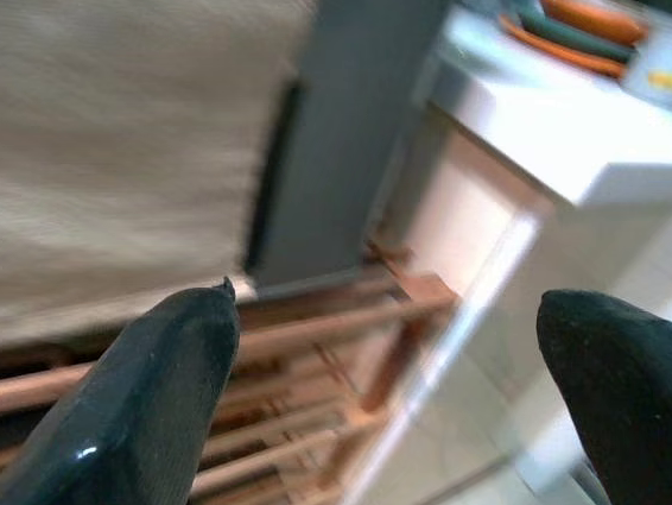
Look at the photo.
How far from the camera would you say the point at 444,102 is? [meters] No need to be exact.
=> 0.42 m, roughly.
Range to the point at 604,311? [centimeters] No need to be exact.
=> About 8 cm from the camera.
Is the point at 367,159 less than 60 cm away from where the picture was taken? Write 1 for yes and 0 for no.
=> 1
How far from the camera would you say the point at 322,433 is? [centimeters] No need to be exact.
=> The point at 322,433 sits about 54 cm away.
